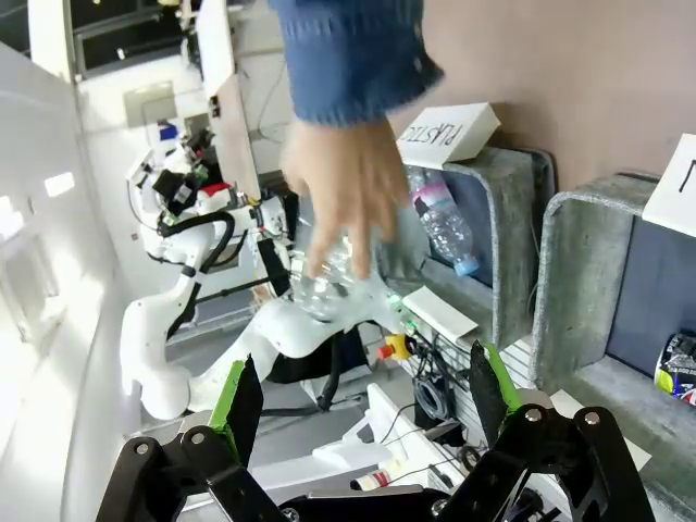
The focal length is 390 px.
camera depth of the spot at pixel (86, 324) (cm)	305.2
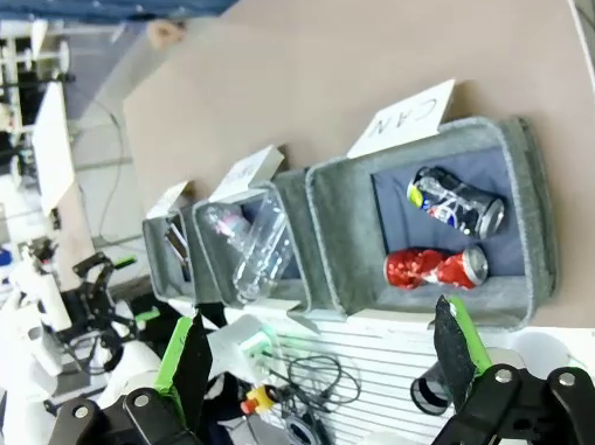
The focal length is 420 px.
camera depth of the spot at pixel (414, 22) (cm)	50.1
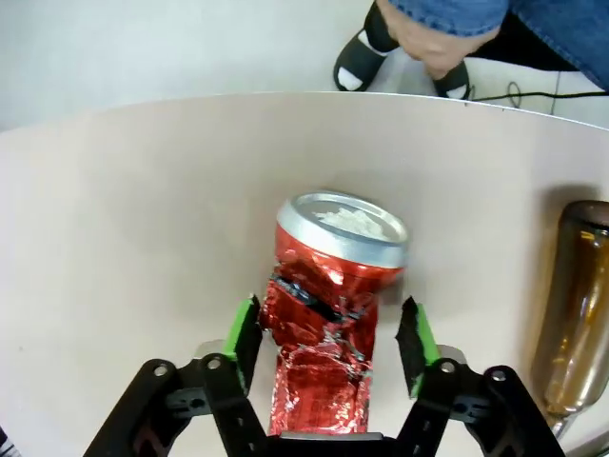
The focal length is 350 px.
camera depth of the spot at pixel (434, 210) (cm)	14.7
